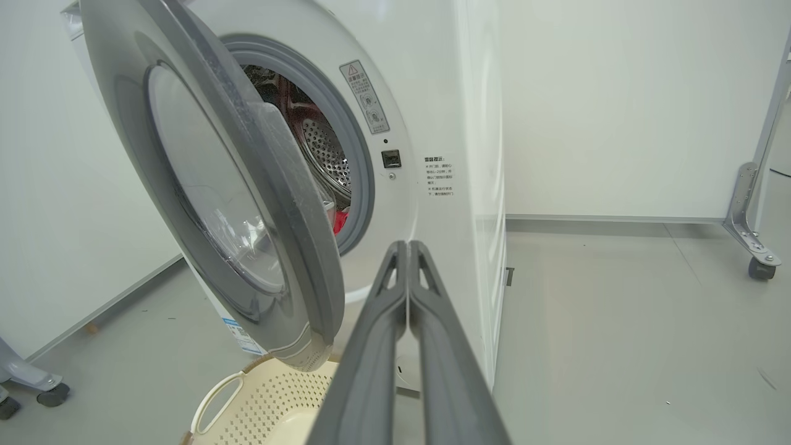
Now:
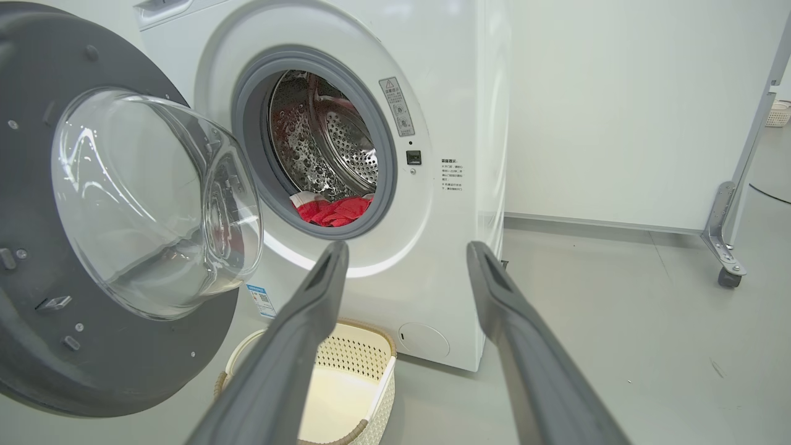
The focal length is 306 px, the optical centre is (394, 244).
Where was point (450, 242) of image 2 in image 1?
[445, 253]
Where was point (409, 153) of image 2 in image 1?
[385, 154]
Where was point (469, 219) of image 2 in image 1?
[465, 225]
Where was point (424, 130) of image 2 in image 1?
[401, 125]
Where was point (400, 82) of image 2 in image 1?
[365, 67]
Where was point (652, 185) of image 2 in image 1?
[665, 173]
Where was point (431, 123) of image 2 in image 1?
[408, 114]
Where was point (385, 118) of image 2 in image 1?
[353, 113]
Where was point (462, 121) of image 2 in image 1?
[445, 107]
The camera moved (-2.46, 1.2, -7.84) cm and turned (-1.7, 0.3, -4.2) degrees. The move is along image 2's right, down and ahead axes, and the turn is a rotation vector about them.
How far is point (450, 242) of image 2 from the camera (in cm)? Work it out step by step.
Same point in image 1: (445, 253)
Lens distortion: small
Corrected for the turn = (445, 253) rotated by (1.7, -0.3, 4.2) degrees = (443, 248)
Shift in x = 443 − 450 = -7 px, too small to triangulate
Estimated depth ≈ 46.1 cm
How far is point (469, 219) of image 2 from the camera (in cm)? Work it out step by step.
Same point in image 1: (465, 225)
Lens distortion: small
Corrected for the turn = (465, 225) rotated by (1.7, -0.3, 4.2) degrees = (465, 221)
Shift in x = 465 − 469 = -4 px, too small to triangulate
Estimated depth ≈ 43.0 cm
